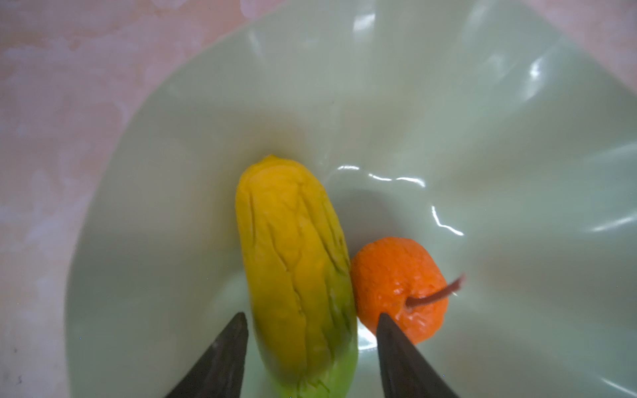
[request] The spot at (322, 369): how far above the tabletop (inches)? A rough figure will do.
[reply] 2 inches
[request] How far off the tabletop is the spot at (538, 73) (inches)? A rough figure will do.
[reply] 2 inches
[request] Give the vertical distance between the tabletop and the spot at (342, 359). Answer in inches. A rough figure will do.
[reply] 2 inches
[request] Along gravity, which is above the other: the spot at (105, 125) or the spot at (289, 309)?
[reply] the spot at (289, 309)
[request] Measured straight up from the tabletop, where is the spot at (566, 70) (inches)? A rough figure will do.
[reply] 2 inches
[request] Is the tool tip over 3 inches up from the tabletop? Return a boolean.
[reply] false
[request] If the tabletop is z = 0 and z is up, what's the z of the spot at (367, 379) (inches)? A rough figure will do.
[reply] 0 inches
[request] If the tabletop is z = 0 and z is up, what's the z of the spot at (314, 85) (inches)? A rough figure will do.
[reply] 2 inches
